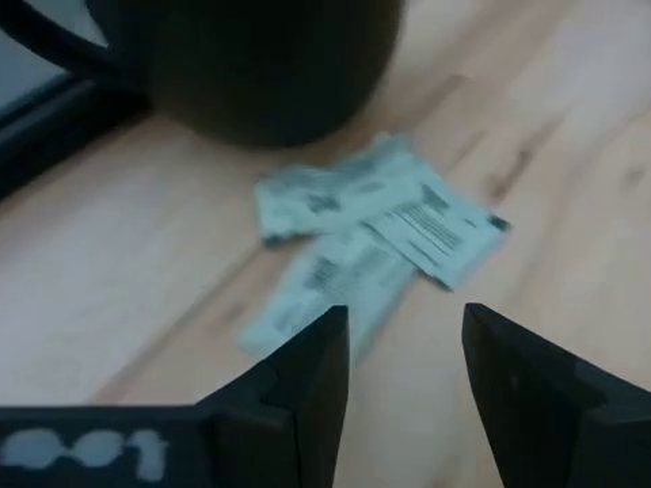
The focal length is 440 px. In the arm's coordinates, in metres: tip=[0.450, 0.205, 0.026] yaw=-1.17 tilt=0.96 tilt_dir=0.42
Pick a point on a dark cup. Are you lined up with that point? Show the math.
Dark cup: at (259, 68)
Where the gripper would land if it went straight down: (408, 358)
Gap right in the picture ≈ -0.039 m
Gap up in the picture ≈ 0.063 m
Picture right, in the arm's axes = (cos(yaw), sin(yaw)) = (cos(-1.17), sin(-1.17)) = (0.390, -0.921)
Picture up, in the arm's axes = (-sin(yaw), cos(yaw)) = (0.921, 0.390)
Move = gap right × picture right + gap up × picture up = -0.039 × (0.390, -0.921) + 0.063 × (0.921, 0.390) = (0.043, 0.060) m
New position = tip + move = (0.450, 0.205) + (0.043, 0.060) = (0.493, 0.265) m
Distance to move = √(0.043² + 0.060²) = 0.074 m
Lined up (within 0.02 m)? 0.074 ≥ 0.02, so no
